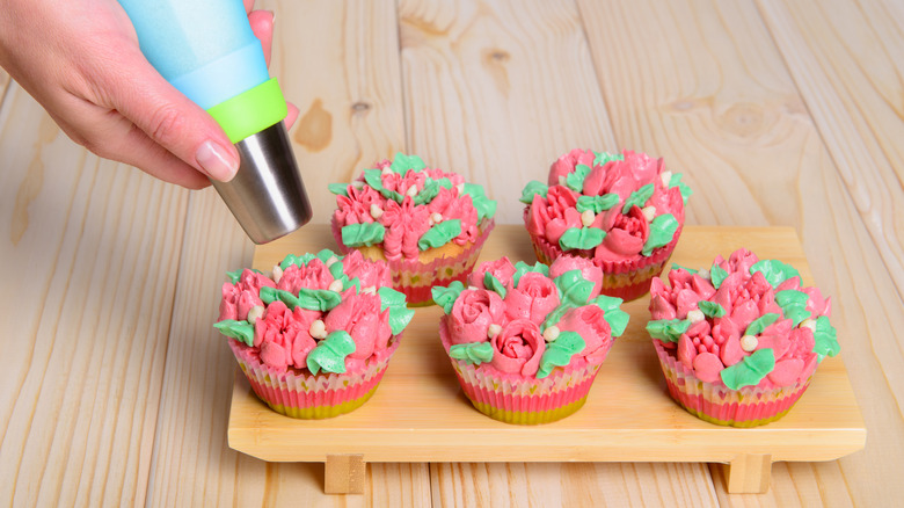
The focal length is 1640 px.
Operator: How much distance separates the camera from the stainless steel nozzle (cm)?
Robot: roughly 62.5 cm
Operator: How much distance separates the camera from the cupcake liner near (312, 386) (cm)?
Robot: roughly 63.6 cm
Operator: How much distance separates the camera from the cupcake near (313, 331) (cm)?
Robot: roughly 63.2 cm
Operator: How much distance separates the camera from the frosted cupcake near (529, 335) (cm)?
Robot: roughly 63.2 cm
Operator: How much distance separates the camera from the surface at (442, 220) (cm)?
Robot: roughly 70.5 cm
Operator: How much distance separates the camera from the wooden plank near (595, 429) (cm)?
Robot: roughly 64.7 cm
